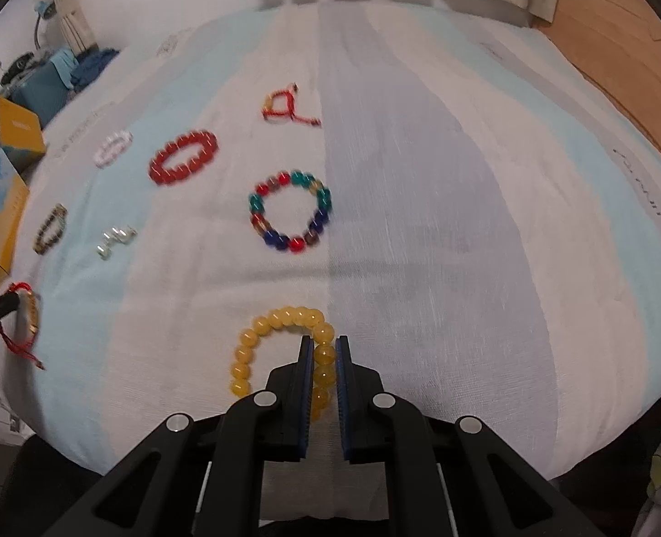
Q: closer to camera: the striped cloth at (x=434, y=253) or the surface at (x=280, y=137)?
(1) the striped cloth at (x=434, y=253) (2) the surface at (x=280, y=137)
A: 1
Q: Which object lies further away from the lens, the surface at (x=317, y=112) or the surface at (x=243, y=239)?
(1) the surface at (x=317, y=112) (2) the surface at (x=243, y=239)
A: 1
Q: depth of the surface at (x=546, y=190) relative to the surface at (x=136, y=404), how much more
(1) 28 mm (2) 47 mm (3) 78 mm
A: 3
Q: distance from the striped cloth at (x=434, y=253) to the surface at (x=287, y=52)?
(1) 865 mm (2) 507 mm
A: 2
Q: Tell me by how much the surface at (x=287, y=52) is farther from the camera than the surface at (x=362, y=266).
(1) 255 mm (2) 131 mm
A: 1
